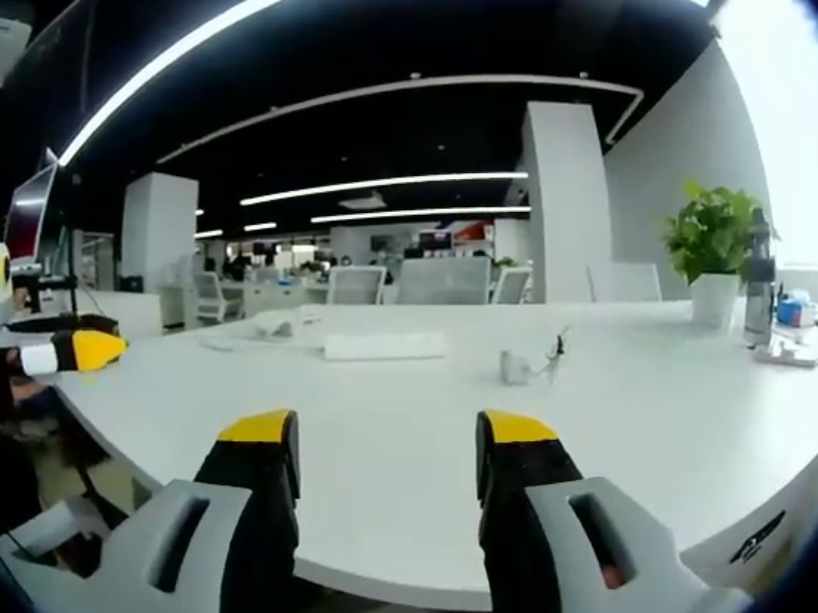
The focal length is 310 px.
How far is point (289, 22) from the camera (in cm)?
173.4
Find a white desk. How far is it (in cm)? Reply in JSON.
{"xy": [626, 428], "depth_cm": 20.8}
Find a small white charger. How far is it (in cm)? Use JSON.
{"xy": [516, 366], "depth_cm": 37.6}
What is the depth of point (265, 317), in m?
0.768
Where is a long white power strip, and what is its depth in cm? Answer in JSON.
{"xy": [386, 348], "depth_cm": 54.1}
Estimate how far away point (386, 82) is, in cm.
256.4
